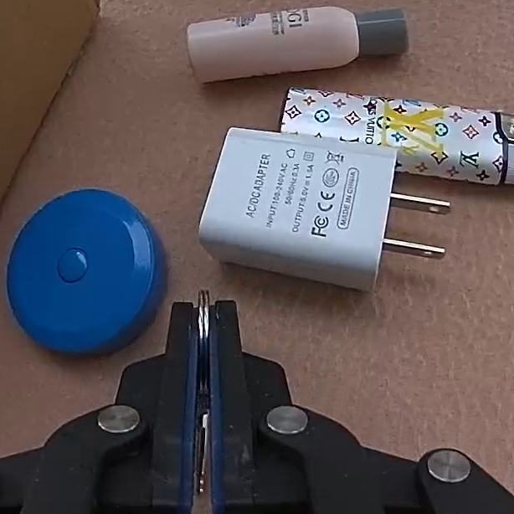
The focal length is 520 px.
After turning this image a quarter turn counterclockwise, is the patterned lighter below or above the pink bottle at column 285, row 42? Answer: above
If a sheet were pulled sideways across the picture so it covered the patterned lighter before the pink bottle at column 285, row 42, which side would it come from, right or left? Answer: right
